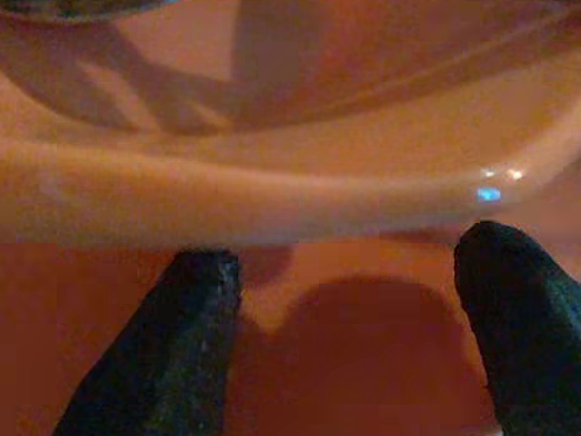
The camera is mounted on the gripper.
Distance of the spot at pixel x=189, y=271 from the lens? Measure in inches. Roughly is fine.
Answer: 3in
